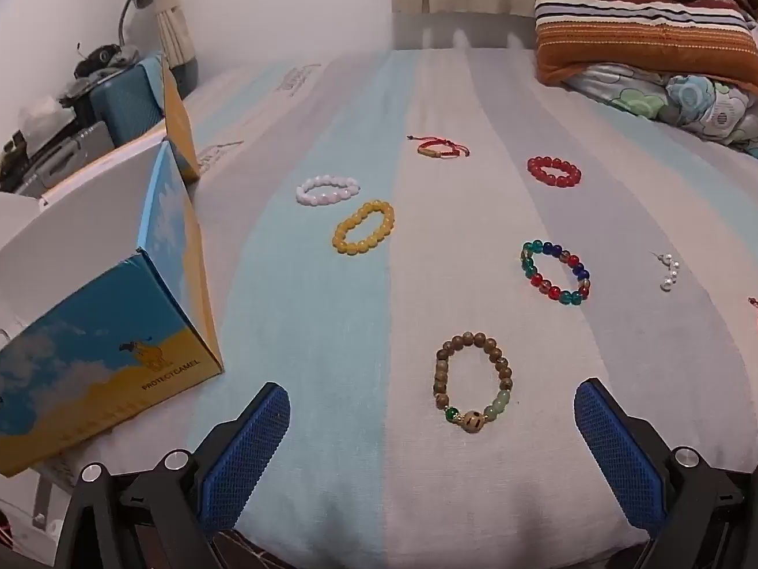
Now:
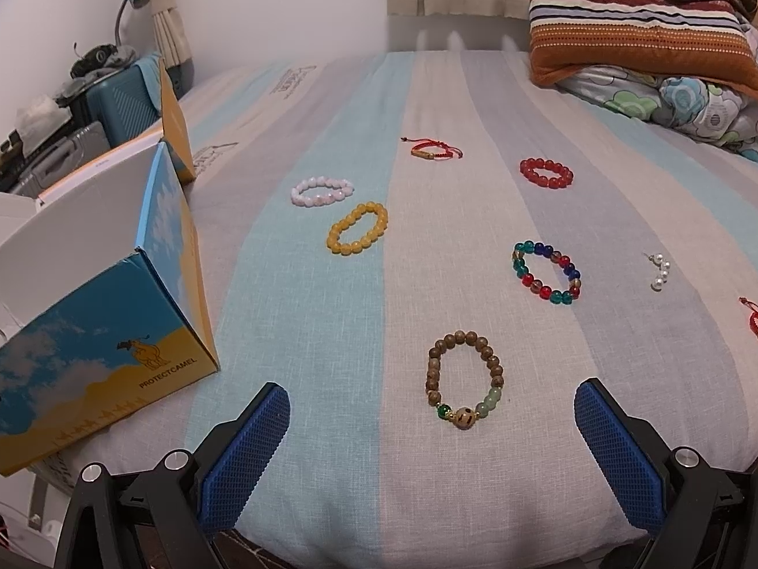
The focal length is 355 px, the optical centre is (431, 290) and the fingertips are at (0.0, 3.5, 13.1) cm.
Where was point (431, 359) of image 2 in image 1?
[439, 361]
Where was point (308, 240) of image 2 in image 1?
[313, 240]
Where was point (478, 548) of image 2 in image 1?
[484, 552]
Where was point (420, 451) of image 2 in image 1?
[426, 454]
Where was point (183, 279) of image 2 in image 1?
[186, 279]
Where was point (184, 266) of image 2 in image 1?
[186, 266]
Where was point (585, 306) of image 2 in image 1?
[594, 307]
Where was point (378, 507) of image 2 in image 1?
[382, 511]
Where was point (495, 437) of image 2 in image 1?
[502, 441]
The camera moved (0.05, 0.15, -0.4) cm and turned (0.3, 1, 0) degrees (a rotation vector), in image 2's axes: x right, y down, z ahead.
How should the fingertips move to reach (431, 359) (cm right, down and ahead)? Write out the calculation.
In image 1: (439, 361)
Lens distortion: small
With the camera's turn undone = (439, 361) rotated by (-0.3, -1, 0) degrees = (433, 363)
Parallax in y = 363 - 359 = 4 px, too small to triangulate
Depth by eye ≈ 23.1 cm
Right of the camera = (x - centre x) · depth / focal length = (431 - 431) · 23.1 / 355 = 0.0 cm
Down from the camera = (y - centre y) · depth / focal length = (359 - 290) · 23.1 / 355 = 4.5 cm
From the fingertips = (right, down, depth) - fingertips = (0.0, 4.5, 23.1) - (0.0, 3.5, 13.1) = (0.0, 1.0, 10.0) cm
Between the fingers? no
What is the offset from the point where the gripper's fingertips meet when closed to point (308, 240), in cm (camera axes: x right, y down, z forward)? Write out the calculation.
In image 1: (313, 240)
Lens distortion: small
With the camera's turn undone = (313, 240) rotated by (-0.3, -1, 0) degrees = (306, 242)
Parallax in x = 306 - 308 = -2 px, too small to triangulate
Depth by eye ≈ 32.6 cm
Right of the camera ≈ -11.9 cm
Down from the camera ≈ -4.8 cm
From the fingertips = (right, down, depth) - fingertips = (-11.9, -4.8, 32.6) - (0.0, 3.5, 13.1) = (-11.9, -8.3, 19.5) cm
Between the fingers? no
